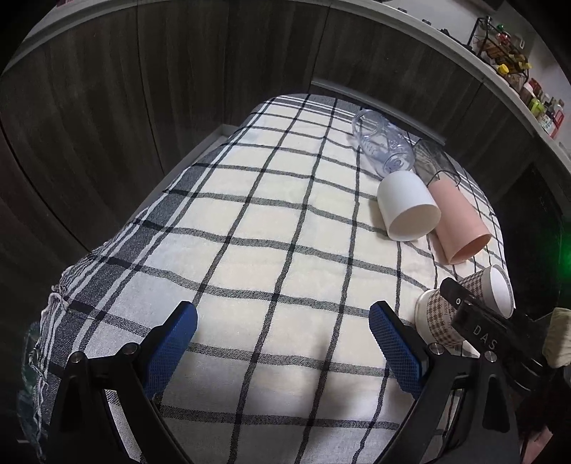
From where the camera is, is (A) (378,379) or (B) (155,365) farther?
(A) (378,379)

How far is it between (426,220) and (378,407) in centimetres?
19.7

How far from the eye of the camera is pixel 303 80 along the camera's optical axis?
675mm

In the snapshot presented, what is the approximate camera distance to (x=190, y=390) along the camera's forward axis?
0.12 metres

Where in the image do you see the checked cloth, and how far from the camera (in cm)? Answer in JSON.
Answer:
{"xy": [250, 221], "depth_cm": 21.3}

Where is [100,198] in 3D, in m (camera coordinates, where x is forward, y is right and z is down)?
(0.453, -0.520, -0.122)

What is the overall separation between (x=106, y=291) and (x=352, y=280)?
0.21 m

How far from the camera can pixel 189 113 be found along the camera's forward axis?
2.228 ft

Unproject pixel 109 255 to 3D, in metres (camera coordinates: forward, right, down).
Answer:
(0.143, -0.147, 0.011)

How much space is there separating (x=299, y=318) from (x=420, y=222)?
0.17m

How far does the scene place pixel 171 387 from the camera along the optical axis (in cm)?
11.9

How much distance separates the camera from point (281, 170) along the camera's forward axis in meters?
0.26

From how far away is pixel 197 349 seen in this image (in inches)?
5.59

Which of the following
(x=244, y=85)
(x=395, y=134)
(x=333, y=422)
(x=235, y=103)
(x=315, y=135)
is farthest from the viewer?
(x=235, y=103)

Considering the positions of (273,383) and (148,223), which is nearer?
(273,383)

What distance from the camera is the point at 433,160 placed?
0.909 feet

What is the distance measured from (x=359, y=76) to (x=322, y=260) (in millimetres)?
764

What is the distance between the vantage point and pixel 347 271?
7.99 inches
